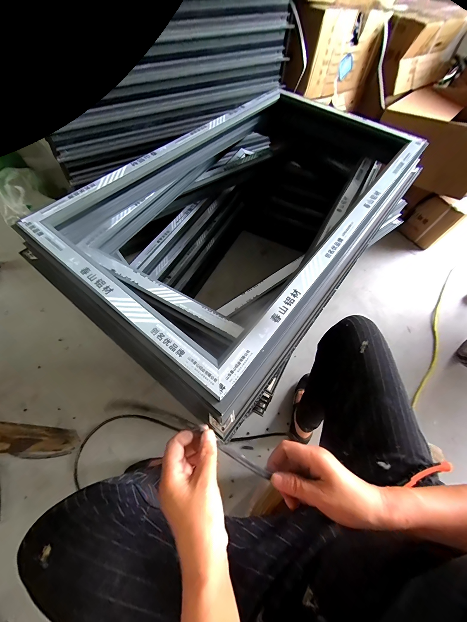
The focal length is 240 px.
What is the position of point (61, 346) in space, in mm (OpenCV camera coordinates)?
(-679, 139, 943)

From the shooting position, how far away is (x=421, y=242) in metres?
1.379

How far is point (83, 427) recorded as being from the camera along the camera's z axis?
82.8 cm

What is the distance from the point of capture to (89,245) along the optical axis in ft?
1.657

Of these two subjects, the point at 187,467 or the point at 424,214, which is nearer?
the point at 187,467

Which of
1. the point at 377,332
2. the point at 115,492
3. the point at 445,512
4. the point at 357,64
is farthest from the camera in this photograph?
the point at 357,64

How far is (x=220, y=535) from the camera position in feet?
0.784

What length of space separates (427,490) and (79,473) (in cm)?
89.3

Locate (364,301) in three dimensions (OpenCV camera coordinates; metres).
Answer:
(0.618, -0.046, 1.126)

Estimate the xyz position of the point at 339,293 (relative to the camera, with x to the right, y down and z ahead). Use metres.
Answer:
(0.492, -0.080, 1.113)

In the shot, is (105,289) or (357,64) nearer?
(105,289)

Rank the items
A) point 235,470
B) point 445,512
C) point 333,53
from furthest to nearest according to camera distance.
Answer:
point 333,53
point 235,470
point 445,512

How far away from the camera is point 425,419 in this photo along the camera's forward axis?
0.851m

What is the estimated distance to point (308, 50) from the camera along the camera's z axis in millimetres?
867

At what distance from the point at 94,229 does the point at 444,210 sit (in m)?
1.534

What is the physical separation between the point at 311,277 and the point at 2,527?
1.078 m

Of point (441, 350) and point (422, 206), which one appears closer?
point (441, 350)

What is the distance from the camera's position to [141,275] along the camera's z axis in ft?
1.558

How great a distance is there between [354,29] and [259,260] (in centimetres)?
94.8

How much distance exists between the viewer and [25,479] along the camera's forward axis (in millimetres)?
740

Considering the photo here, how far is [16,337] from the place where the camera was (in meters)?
0.946

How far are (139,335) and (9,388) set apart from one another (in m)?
0.921

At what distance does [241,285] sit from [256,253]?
0.619ft
